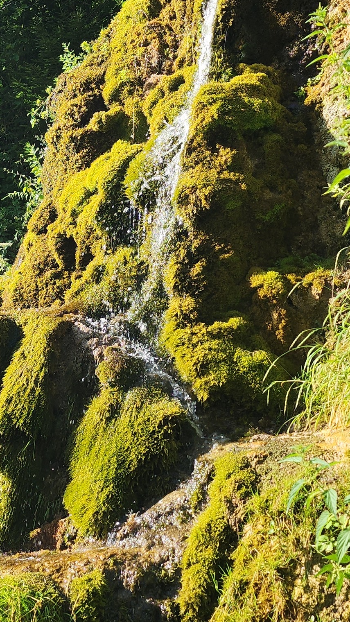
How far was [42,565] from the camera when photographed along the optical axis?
365 cm

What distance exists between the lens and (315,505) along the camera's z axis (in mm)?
3000

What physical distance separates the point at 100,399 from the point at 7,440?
508 mm

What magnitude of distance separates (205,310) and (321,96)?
1.39 meters

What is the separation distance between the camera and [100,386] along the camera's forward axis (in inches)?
168

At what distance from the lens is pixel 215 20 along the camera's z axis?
502 cm

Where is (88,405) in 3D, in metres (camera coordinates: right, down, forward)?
(-0.42, 0.46, 4.28)

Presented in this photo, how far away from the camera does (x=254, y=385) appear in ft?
12.8

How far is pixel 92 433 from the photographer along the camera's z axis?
4130mm

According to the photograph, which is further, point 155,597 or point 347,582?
point 155,597

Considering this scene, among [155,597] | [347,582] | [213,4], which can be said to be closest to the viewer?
[347,582]

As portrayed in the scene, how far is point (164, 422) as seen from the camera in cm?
391

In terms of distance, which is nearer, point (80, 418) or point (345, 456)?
point (345, 456)

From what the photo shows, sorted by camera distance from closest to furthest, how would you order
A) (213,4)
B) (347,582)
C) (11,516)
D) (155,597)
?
(347,582), (155,597), (11,516), (213,4)

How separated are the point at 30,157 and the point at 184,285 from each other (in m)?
6.93

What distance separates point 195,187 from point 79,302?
2.95ft

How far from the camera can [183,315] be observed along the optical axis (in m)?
4.20

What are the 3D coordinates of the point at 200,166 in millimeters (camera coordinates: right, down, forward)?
(122, -710, 4441)

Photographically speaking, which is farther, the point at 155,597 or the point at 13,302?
the point at 13,302

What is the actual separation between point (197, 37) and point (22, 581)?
3.28m

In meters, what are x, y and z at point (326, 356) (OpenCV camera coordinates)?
(0.63, 0.19, 3.83)

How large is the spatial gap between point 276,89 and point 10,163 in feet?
30.2

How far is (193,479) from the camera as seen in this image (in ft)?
12.3
